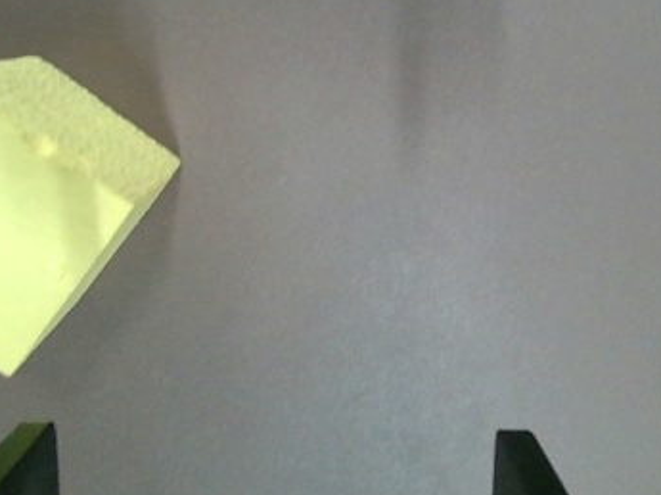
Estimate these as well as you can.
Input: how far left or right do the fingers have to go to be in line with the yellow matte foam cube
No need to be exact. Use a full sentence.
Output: The left-right offset of the yellow matte foam cube with respect to the end effector is 7 cm to the left.
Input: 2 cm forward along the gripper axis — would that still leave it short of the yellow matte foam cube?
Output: Yes
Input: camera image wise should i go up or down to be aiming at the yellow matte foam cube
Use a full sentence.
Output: In the gripper's camera frame, the direction toward the yellow matte foam cube is up.
